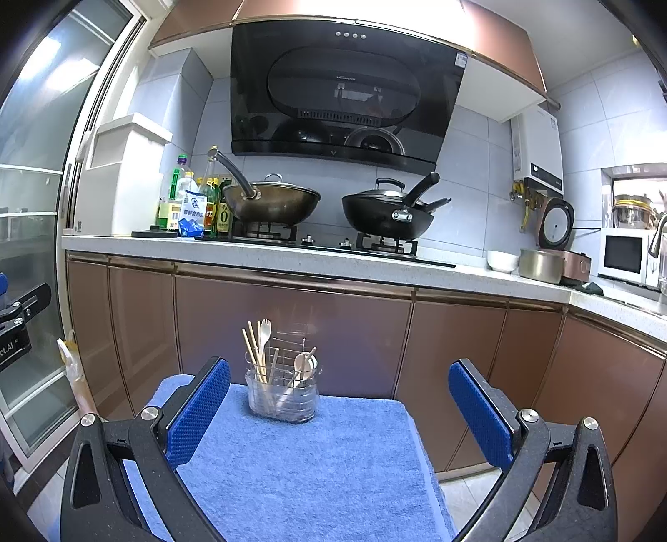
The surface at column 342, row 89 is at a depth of 67.2 centimeters.
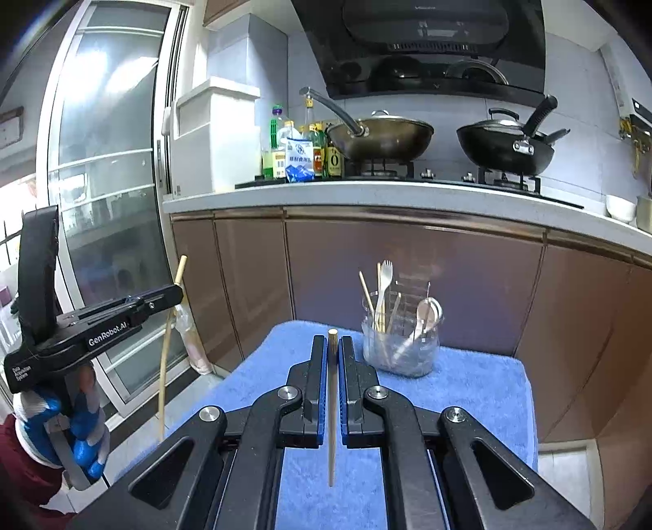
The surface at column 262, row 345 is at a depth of 55.5 centimeters.
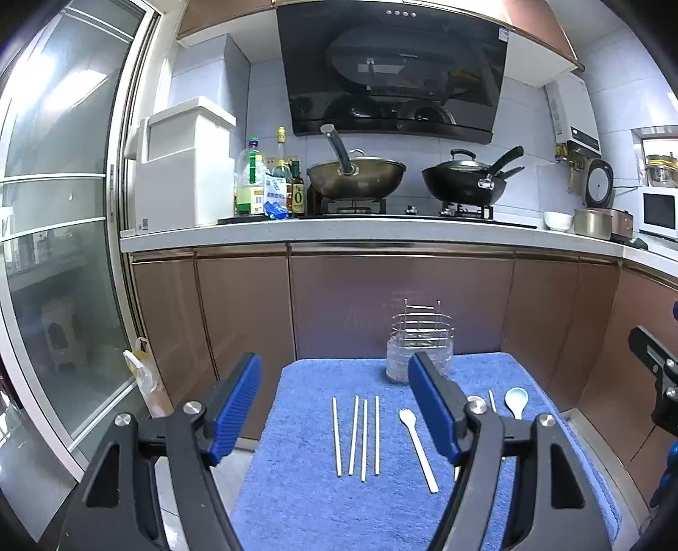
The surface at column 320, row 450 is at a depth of 36.2 centimeters.
